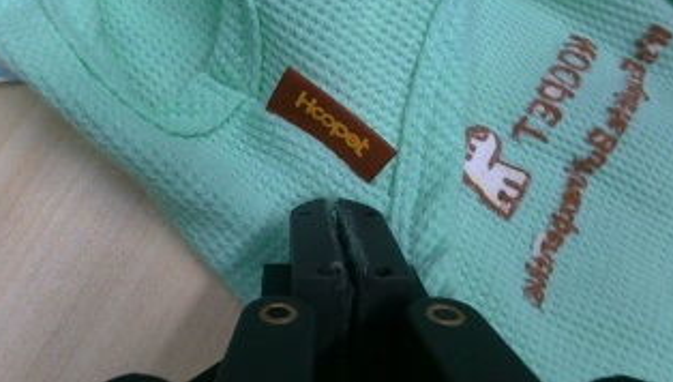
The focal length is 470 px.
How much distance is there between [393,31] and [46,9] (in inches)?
2.78

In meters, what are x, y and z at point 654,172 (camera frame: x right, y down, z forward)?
(0.083, -0.005, 0.131)

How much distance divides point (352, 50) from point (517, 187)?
48 millimetres

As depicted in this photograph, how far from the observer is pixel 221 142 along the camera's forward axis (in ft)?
0.31

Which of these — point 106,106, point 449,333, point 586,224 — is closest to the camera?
point 449,333

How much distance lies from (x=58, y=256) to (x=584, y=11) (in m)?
0.15

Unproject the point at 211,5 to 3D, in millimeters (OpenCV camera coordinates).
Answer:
(-27, -40, 99)

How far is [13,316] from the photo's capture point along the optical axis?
3.82 inches

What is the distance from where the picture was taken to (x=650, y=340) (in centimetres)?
10.3

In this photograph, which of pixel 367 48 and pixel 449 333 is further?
pixel 367 48

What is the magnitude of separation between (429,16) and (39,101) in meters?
0.10

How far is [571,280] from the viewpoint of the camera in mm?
104

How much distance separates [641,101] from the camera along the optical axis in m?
0.13

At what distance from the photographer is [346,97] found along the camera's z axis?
0.10 m

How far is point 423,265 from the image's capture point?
0.322ft

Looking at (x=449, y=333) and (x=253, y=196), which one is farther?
(x=253, y=196)

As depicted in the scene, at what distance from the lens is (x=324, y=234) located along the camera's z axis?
8.5 centimetres

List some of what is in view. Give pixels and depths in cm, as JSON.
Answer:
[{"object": "green fabric", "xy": [159, 82], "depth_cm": 9.4}]
